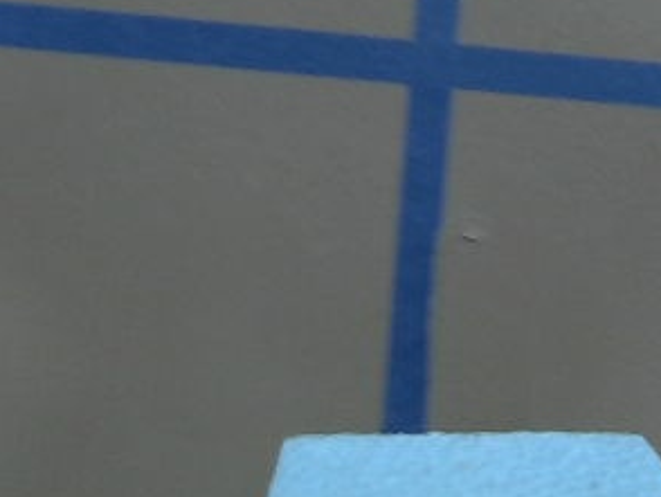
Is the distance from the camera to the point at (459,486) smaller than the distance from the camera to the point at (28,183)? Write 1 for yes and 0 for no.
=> 1
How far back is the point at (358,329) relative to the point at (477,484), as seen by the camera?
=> Roughly 9.2 centimeters
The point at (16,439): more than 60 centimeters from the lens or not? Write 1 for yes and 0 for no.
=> 0
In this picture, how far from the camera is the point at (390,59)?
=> Roughly 23.2 centimeters
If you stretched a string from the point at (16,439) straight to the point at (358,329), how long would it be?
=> Roughly 8.0 centimeters
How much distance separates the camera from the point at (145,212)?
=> Roughly 23.6 centimeters
